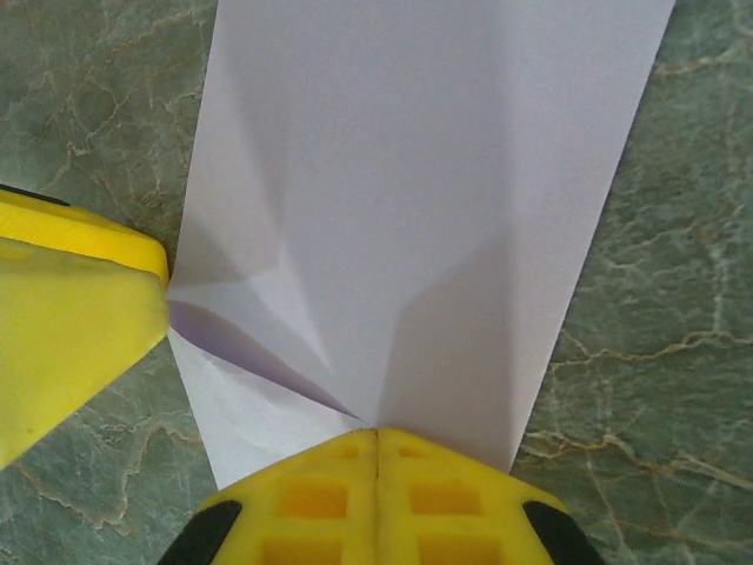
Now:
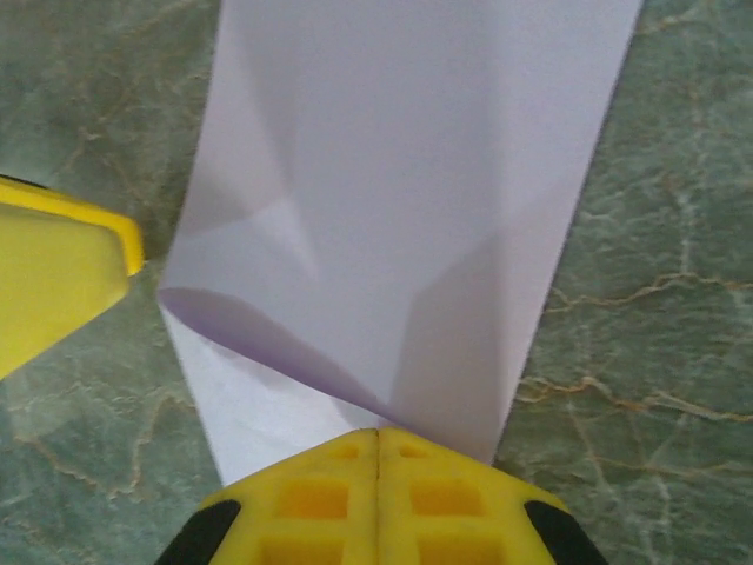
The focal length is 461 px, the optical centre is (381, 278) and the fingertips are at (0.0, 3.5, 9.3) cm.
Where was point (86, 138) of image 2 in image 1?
[74, 153]
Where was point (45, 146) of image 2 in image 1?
[30, 160]
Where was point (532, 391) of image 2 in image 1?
[548, 446]
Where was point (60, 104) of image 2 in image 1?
[47, 116]
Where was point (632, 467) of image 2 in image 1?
[656, 534]
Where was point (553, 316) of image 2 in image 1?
[572, 368]
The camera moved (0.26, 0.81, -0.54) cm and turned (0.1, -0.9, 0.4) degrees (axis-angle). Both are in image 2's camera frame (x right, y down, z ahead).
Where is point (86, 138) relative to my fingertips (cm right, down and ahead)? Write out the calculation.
Match in image 1: (74, 153)
Lens distortion: small
Corrected for the turn = (74, 153) rotated by (-0.1, 0.9, -0.4) degrees = (84, 157)
Disparity in y = 157 - 138 = 19 px
Pixels from centre = 157 - 278 = -121 px
Depth = (focal length * move down - pixels from centre * move ahead) / disparity = (461 * 0.81 - (-121) * (-0.54)) / 19 = (373.41 - 65.34) / 19 = 308.07 / 19 = 16.2 cm
Right of the camera: about -10.5 cm
Down from the camera: about -5.0 cm
Offset = (right, down, depth) - fingertips = (-10.5, -5.0, 16.2) - (0.0, 3.5, 9.3) = (-10.5, -8.5, 6.9) cm
Between the fingers? no
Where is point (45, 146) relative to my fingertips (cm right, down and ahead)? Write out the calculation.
Match in image 1: (30, 160)
Lens distortion: small
Corrected for the turn = (30, 160) rotated by (-0.1, 0.9, -0.4) degrees = (41, 165)
Disparity in y = 165 - 146 = 19 px
Pixels from centre = 165 - 278 = -113 px
Depth = (focal length * move down - pixels from centre * move ahead) / disparity = (461 * 0.81 - (-113) * (-0.54)) / 19 = (373.41 - 61.02) / 19 = 312.39 / 19 = 16.4 cm
Right of the camera: about -12.1 cm
Down from the camera: about -4.8 cm
Offset = (right, down, depth) - fingertips = (-12.1, -4.8, 16.4) - (0.0, 3.5, 9.3) = (-12.1, -8.3, 7.1) cm
Between the fingers? no
